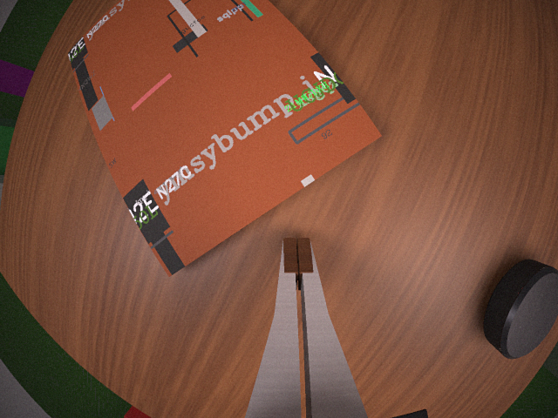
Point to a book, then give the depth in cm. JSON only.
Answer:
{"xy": [210, 116], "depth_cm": 14.5}

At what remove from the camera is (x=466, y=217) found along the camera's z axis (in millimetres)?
150

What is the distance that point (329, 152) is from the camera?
14.0cm

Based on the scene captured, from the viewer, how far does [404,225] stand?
0.512ft

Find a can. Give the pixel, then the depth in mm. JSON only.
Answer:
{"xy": [522, 308], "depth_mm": 116}

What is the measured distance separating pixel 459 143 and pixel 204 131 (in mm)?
176

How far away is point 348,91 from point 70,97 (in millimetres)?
256

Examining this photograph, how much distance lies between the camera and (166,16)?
0.14 meters

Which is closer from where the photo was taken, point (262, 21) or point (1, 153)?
point (262, 21)

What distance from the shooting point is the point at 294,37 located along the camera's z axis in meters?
0.14

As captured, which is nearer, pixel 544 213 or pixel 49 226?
pixel 544 213

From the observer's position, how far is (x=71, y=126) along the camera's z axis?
177mm

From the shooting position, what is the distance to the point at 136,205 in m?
0.15

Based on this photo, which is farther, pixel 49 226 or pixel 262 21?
pixel 49 226

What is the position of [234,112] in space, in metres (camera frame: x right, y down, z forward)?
(-0.026, -0.058, 0.143)

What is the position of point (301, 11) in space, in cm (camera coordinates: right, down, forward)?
(1.7, -14.7, 14.9)

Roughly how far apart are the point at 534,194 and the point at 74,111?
0.43 m

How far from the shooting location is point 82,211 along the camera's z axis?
0.18 metres

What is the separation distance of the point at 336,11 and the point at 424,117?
102 mm
